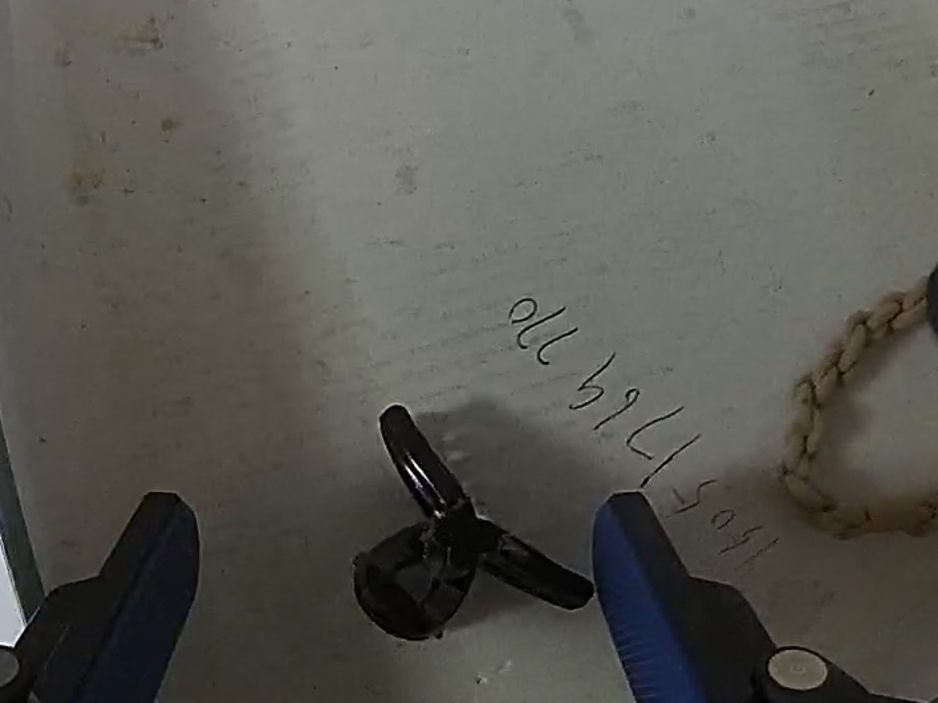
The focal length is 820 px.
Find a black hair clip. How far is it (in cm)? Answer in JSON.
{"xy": [411, 580], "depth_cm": 12.2}
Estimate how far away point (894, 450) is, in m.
0.133
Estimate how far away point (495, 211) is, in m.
0.145
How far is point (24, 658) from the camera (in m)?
0.073
